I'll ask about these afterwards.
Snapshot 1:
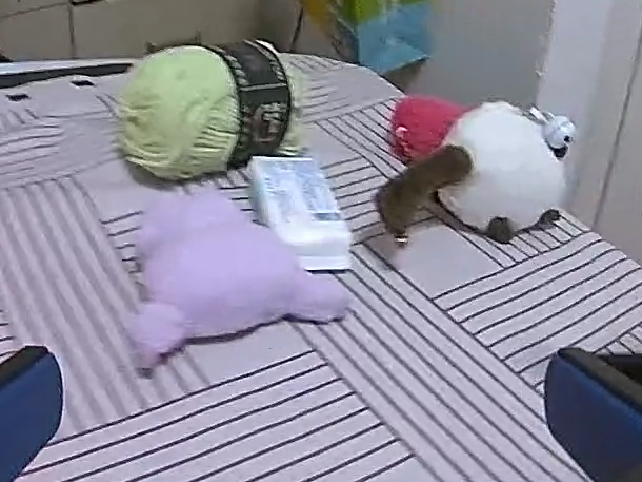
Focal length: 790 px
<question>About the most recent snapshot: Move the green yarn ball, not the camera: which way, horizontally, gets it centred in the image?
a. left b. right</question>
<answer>b</answer>
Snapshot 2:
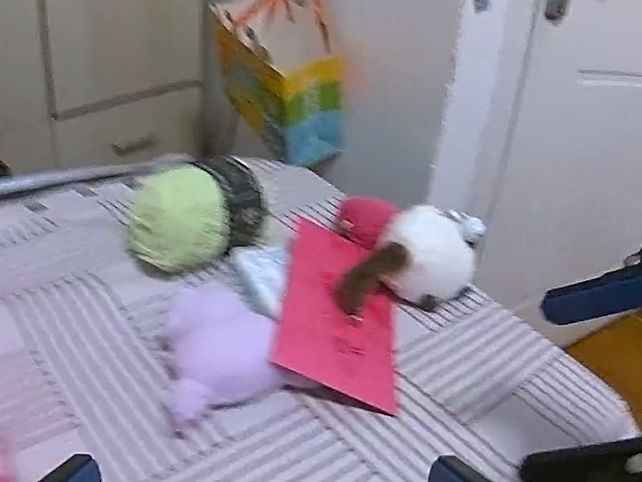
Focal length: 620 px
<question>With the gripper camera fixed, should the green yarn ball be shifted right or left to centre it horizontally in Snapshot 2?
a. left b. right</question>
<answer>b</answer>
